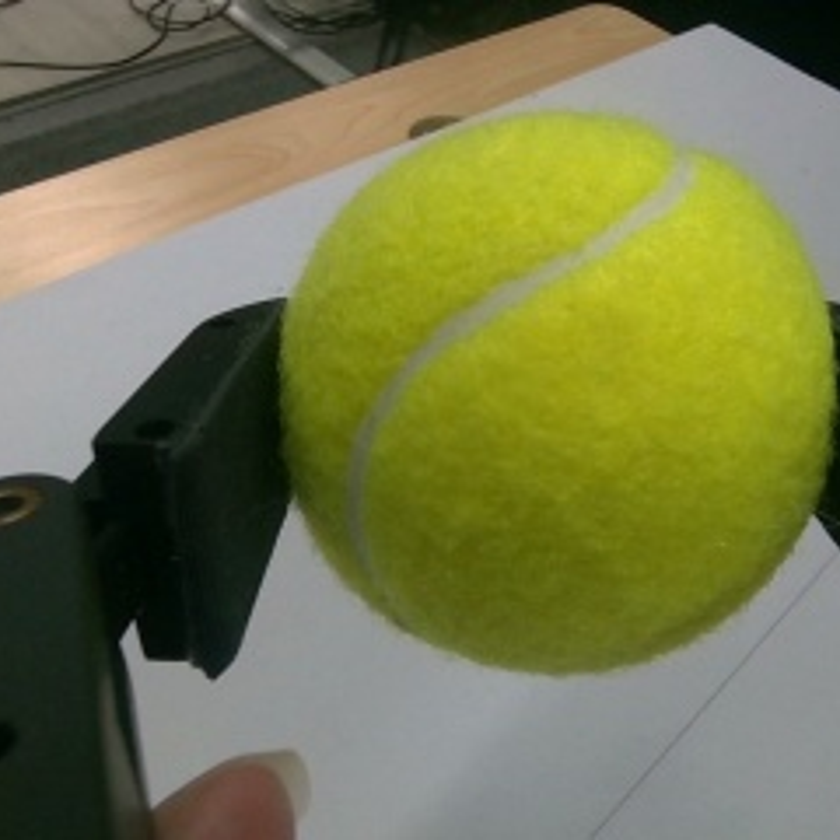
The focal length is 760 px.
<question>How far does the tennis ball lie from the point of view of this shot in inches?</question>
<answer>~3.0 in</answer>
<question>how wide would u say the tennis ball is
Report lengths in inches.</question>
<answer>~2.6 in</answer>
